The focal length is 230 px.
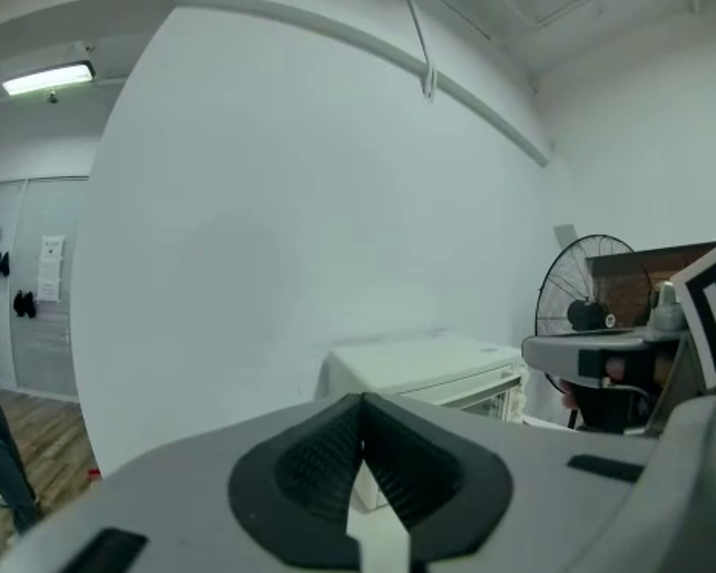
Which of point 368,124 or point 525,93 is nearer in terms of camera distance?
point 368,124

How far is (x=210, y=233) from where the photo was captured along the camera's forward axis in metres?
0.457

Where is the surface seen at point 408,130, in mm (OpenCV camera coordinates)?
(180, -552, 717)

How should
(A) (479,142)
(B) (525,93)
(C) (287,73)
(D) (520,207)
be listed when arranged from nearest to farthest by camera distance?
(C) (287,73), (A) (479,142), (D) (520,207), (B) (525,93)

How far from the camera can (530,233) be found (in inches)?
43.75

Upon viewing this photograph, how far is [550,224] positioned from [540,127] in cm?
78.2

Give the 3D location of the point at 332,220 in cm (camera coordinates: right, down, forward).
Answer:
(-6.6, -17.3, 58.9)

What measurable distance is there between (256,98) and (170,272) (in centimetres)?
50.3

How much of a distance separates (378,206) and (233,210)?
394 millimetres

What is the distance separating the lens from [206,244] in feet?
1.484

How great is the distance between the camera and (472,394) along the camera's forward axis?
0.373 metres

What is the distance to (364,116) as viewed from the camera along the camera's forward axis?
63.7 centimetres

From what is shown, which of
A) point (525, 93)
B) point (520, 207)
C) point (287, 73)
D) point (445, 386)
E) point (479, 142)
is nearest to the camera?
point (445, 386)

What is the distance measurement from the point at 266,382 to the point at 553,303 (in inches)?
45.06

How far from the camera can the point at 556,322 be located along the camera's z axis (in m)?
0.874

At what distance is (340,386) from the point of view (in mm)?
488

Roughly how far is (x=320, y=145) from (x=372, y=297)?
0.446m

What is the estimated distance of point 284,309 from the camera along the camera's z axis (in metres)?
0.533

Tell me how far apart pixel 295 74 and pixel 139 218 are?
590 millimetres

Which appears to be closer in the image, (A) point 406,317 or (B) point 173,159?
(B) point 173,159

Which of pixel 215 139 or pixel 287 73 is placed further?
pixel 287 73

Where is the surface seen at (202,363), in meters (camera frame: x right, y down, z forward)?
(-0.339, 0.174, 0.445)

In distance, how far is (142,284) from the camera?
38.8cm
